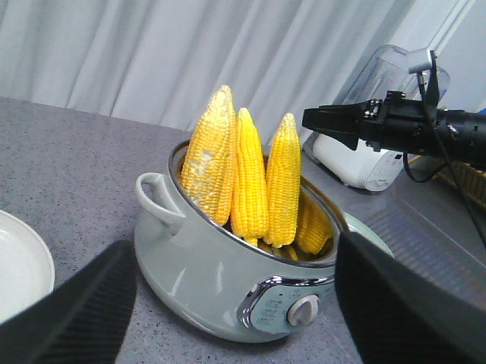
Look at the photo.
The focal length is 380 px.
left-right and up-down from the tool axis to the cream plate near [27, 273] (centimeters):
left: 19.5, down: 15.7
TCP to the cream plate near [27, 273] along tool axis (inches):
8.0
